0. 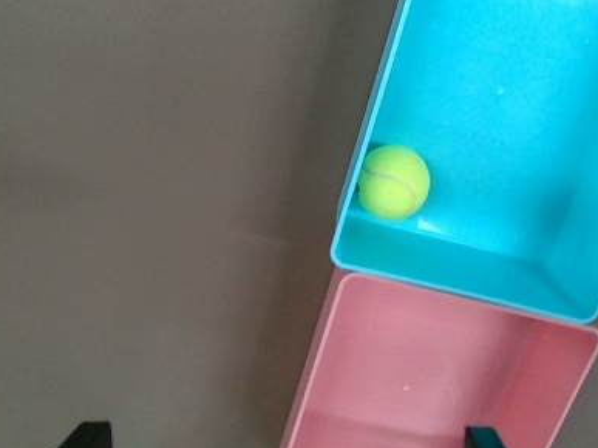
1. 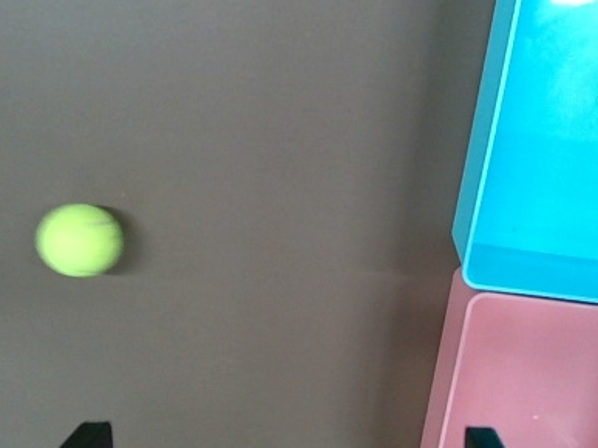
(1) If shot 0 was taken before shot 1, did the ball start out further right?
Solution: Yes
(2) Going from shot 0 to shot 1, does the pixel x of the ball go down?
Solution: Yes
